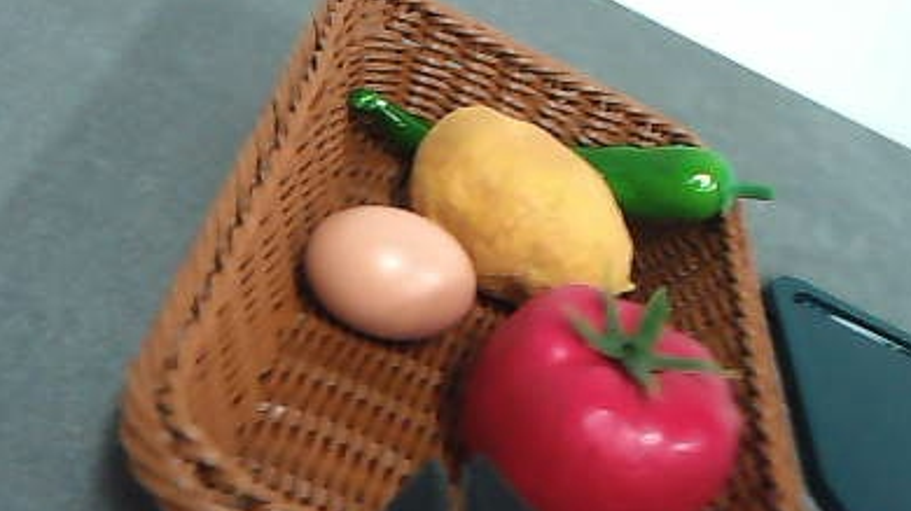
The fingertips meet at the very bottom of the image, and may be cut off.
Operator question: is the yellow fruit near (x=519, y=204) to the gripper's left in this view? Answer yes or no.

No.

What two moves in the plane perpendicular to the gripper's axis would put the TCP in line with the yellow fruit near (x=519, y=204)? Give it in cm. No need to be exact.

You'd move 2 centimeters to the right and 5 centimeters down.

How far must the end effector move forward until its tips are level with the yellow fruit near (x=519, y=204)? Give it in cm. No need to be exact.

25 centimeters along the approach axis.

